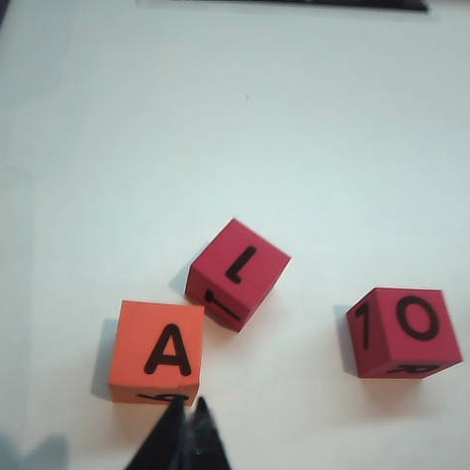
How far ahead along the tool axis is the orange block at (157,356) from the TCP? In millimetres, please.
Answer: 128 mm
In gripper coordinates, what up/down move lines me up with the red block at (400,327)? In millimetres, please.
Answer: down by 117 mm
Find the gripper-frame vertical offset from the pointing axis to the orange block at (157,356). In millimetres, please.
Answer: down by 108 mm
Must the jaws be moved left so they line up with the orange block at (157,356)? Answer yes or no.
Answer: yes
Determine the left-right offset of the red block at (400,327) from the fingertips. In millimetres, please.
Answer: right by 120 mm
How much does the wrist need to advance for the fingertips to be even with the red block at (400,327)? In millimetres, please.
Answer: 165 mm
